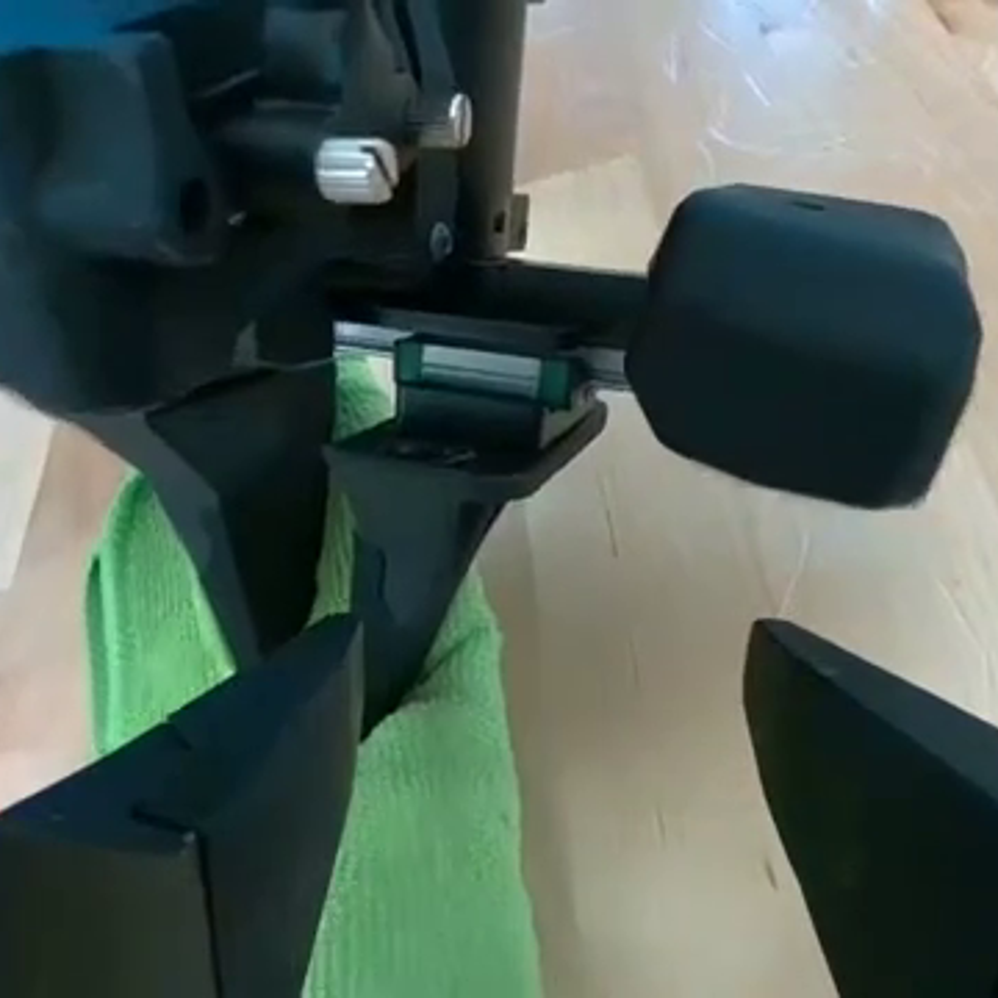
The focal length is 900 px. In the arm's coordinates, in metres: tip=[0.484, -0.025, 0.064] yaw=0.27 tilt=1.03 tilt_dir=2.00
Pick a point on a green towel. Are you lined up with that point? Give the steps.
Green towel: at (428, 932)
Going straight down, the gripper lands at: (636, 834)
Error right in the picture ≈ -0.036 m
Error up in the picture ≈ -0.015 m
Picture right, in the arm's axes = (cos(yaw), sin(yaw)) = (cos(0.27), sin(0.27)) = (0.964, 0.267)
Picture up, in the arm's axes = (-sin(yaw), cos(yaw)) = (-0.267, 0.964)
Move = error right × picture right + error up × picture up = -0.036 × (0.964, 0.267) + (-0.015) × (-0.267, 0.964) = (-0.031, -0.024) m
Target = tip + move = (0.484, -0.025) + (-0.031, -0.024) = (0.453, -0.049) m
Length of the move = √((-0.031)² + (-0.024)²) = 0.039 m
Lined up (within 0.02 m)? 0.039 ≥ 0.02, so no
